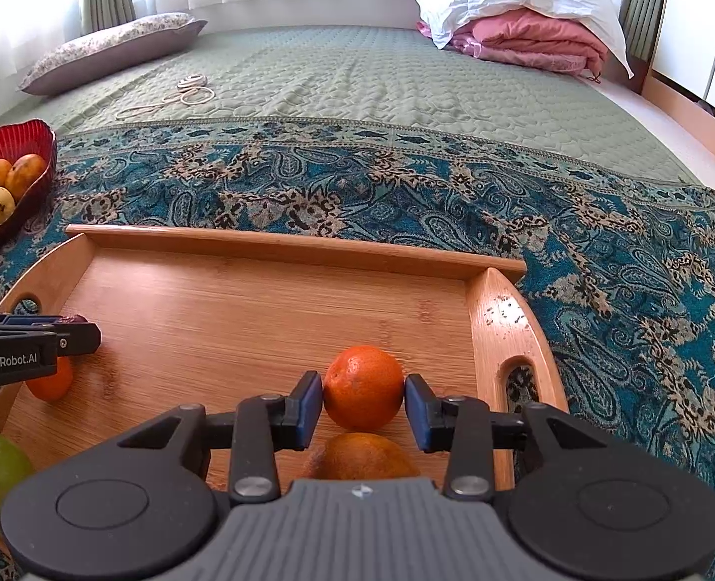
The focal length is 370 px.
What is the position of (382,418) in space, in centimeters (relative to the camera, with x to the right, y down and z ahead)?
(1.0, 4.9, 13.6)

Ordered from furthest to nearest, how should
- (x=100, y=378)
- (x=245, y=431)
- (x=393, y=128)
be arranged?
(x=393, y=128), (x=100, y=378), (x=245, y=431)

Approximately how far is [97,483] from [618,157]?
69.2cm

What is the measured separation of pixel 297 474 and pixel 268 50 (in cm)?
104.0

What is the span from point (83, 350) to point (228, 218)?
0.166 metres

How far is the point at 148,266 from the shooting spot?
0.249 metres

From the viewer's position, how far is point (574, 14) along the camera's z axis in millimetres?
753

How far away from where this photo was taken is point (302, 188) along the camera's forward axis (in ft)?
1.052

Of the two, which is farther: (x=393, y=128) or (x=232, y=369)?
(x=393, y=128)

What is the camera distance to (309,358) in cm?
20.8

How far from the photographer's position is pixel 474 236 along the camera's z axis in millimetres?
302

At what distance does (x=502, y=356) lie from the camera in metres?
0.197

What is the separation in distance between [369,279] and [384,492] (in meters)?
0.198

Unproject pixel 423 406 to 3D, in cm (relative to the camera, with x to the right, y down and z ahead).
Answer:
(2.0, 3.5, 10.6)

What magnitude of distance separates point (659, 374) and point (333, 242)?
26.4 centimetres

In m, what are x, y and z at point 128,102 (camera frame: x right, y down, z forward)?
(-0.465, -0.381, 0.575)

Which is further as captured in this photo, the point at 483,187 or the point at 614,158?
the point at 614,158

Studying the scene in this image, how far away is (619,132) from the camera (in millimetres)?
575

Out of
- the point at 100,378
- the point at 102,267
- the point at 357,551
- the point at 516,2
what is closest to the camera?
the point at 357,551

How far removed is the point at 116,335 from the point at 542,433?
244 millimetres

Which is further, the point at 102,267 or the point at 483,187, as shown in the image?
the point at 483,187

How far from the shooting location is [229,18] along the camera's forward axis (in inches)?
45.60

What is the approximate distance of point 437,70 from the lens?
72.6cm
